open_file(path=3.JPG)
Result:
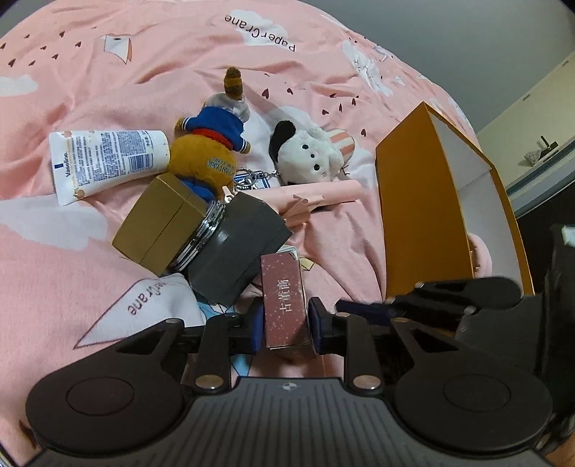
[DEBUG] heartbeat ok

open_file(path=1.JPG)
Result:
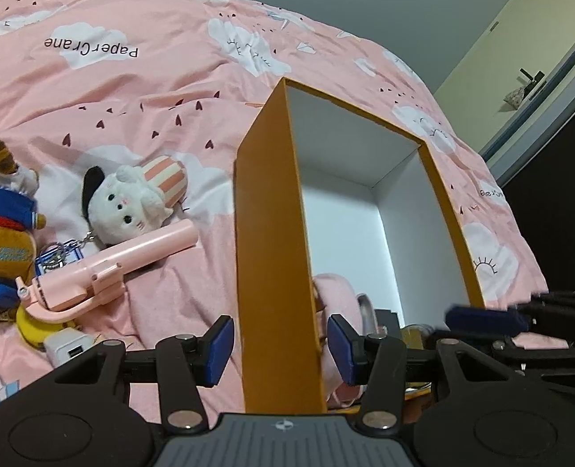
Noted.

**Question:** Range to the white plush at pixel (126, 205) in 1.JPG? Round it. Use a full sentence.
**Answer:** Measured from the camera, the white plush at pixel (126, 205) in 1.JPG is 28 cm away.

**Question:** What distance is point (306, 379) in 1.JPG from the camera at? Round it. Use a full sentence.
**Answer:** The range from the camera to point (306, 379) in 1.JPG is 18 cm.

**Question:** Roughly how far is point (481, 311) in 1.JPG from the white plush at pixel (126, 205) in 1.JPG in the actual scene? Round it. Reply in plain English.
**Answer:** Straight-line distance, point (481, 311) in 1.JPG to the white plush at pixel (126, 205) in 1.JPG: 31 cm.

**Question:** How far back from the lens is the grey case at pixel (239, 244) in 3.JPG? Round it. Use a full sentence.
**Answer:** The estimated depth of the grey case at pixel (239, 244) in 3.JPG from the camera is 17 cm.

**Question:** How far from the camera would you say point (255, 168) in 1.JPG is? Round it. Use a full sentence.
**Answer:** From the lens, point (255, 168) in 1.JPG is about 32 cm away.

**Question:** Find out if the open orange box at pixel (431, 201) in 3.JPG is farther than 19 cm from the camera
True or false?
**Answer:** True

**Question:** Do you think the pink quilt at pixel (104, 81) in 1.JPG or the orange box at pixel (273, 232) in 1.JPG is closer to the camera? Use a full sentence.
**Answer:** Of the pink quilt at pixel (104, 81) in 1.JPG and the orange box at pixel (273, 232) in 1.JPG, the camera is closer to the orange box.

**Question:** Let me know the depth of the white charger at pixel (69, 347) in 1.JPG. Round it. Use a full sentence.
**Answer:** From the look of it, the white charger at pixel (69, 347) in 1.JPG is 19 cm from the camera.

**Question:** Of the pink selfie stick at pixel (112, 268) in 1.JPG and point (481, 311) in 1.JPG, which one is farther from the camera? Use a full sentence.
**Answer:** Between the pink selfie stick at pixel (112, 268) in 1.JPG and point (481, 311) in 1.JPG, the one that lies farther from the camera is the pink selfie stick at pixel (112, 268) in 1.JPG.

